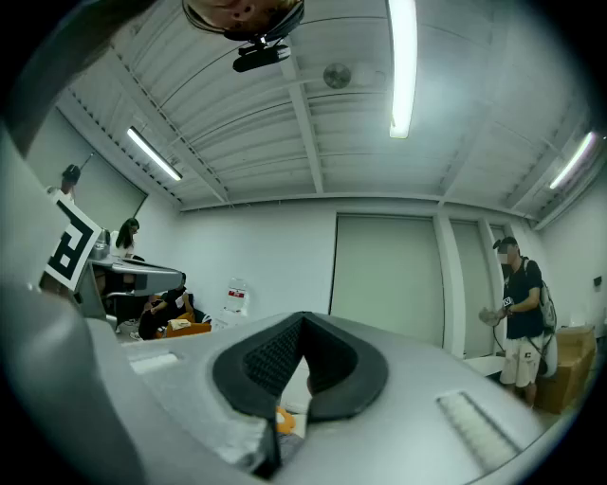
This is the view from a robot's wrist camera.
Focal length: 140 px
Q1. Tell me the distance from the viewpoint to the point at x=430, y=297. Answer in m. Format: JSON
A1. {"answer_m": 1.415}

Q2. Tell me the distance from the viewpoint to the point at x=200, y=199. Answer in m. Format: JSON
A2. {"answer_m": 2.699}

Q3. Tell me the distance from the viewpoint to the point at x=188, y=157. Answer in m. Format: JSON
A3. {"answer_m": 1.567}

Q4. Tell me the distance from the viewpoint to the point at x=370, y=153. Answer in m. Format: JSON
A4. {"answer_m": 1.473}

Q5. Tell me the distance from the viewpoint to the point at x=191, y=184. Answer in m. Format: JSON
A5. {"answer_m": 2.255}

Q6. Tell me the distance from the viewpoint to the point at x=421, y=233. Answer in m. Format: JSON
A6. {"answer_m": 1.763}

